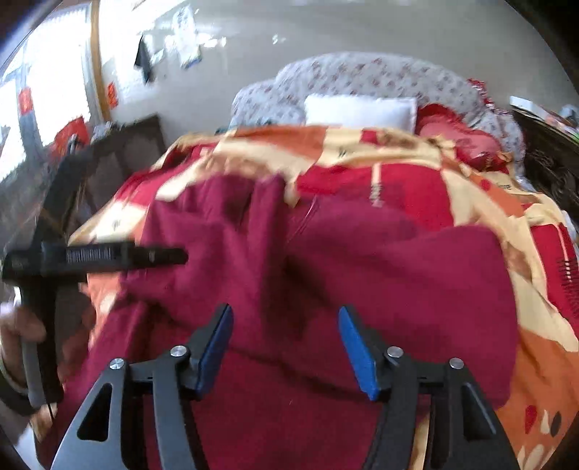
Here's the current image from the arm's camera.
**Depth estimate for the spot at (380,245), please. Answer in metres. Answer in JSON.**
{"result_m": 0.184}

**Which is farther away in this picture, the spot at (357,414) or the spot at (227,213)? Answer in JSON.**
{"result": "spot at (227,213)"}

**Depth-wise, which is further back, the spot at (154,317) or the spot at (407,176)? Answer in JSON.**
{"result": "spot at (407,176)"}

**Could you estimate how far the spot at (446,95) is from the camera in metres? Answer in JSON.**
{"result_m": 0.510}

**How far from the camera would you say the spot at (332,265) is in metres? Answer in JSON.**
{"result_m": 0.189}

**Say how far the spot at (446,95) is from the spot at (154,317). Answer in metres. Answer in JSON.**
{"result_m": 1.032}

